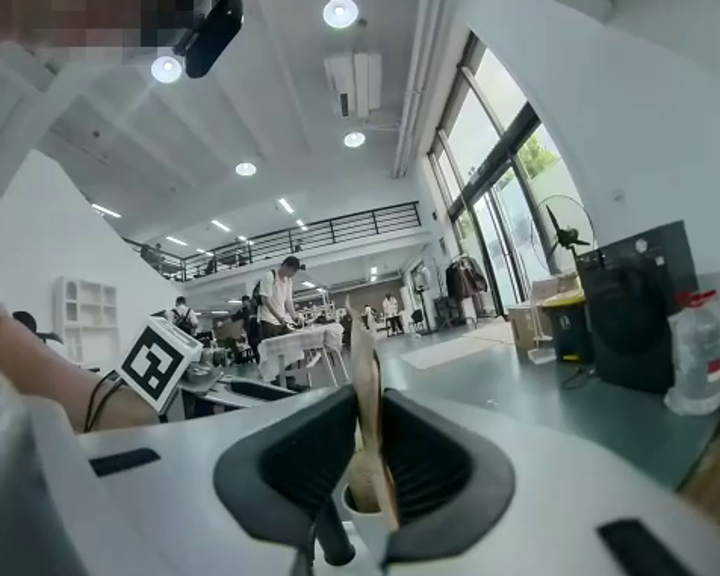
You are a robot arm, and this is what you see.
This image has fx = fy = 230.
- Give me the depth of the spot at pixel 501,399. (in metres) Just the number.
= 1.301
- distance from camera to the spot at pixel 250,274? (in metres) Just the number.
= 5.836
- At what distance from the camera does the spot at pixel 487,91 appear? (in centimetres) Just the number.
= 235.7
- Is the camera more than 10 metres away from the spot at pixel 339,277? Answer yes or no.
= no
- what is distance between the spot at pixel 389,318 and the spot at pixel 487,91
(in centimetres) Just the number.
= 581.7
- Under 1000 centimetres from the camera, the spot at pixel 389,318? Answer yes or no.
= yes
